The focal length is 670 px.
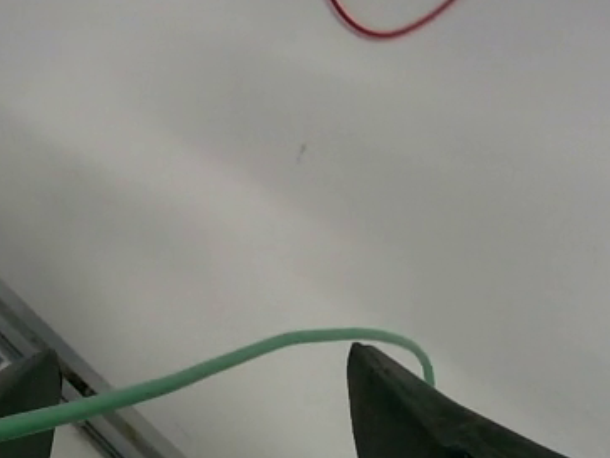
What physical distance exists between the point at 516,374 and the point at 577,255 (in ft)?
0.205

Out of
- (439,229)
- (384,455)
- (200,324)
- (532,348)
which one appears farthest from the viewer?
(200,324)

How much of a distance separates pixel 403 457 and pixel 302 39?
1.178ft

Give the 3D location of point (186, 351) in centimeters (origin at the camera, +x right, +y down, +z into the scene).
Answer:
(-7.1, 7.4, 39.0)

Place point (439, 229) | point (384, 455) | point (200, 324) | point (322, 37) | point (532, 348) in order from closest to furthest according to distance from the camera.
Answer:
point (384, 455), point (532, 348), point (439, 229), point (200, 324), point (322, 37)

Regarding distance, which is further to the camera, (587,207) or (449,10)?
(449,10)

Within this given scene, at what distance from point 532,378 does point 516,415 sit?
0.018m

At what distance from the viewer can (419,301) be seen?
347 millimetres

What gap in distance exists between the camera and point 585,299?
0.318m

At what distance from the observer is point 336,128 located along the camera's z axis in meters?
0.398

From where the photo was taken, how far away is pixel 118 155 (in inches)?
18.10

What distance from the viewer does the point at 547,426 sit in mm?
306

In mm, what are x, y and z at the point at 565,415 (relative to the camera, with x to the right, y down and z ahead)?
(116, 84, 305)

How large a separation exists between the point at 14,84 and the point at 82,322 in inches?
8.97

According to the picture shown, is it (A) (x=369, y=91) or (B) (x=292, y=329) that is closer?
(B) (x=292, y=329)

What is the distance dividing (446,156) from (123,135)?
22.7cm

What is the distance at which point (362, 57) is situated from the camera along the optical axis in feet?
1.332

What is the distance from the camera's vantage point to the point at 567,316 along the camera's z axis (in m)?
0.318

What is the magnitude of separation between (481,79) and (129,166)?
232mm

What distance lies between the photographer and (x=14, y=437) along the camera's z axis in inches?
4.25

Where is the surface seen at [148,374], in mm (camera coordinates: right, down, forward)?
(-96, 90, 394)

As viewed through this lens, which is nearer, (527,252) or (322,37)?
(527,252)

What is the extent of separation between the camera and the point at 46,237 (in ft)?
1.521
